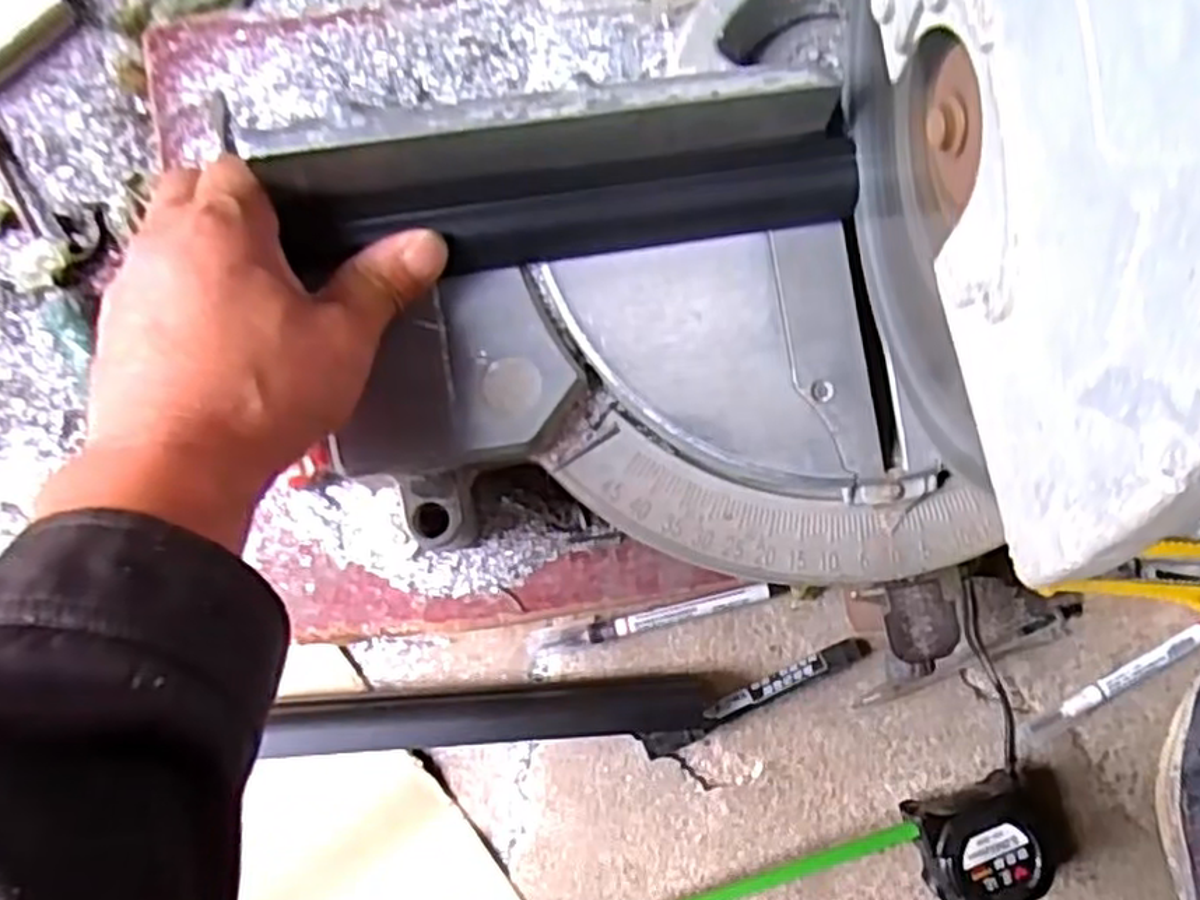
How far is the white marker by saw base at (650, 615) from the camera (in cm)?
49.3
